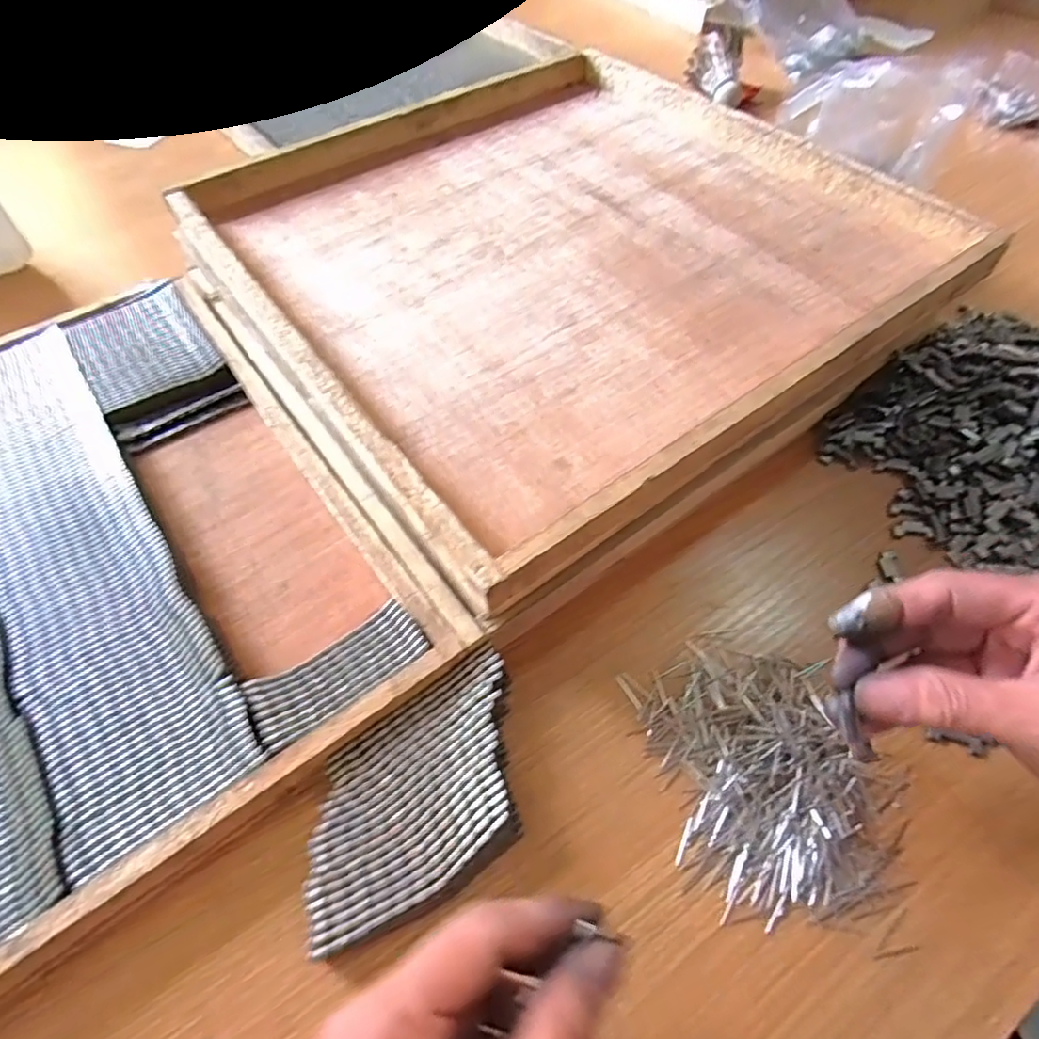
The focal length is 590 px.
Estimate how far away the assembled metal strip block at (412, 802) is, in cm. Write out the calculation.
Opposite edges: (493, 649), (314, 959)
Actual size: about 15.7 cm
Apparent size = sqrt((493 - 314)^2 + (959 - 649)^2) = 358 px
Distance = focal length * actual size / apparent size = 590 * 15.7 / 358 = 25.9 cm
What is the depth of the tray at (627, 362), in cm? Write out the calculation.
Opposite edges: (428, 560), (967, 214)
Actual size: about 42.6 cm
Apparent size = sqrt((967 - 428)^2 + (560 - 214)^2) = 640 px
Distance = focal length * actual size / apparent size = 590 * 42.6 / 640 = 39.3 cm
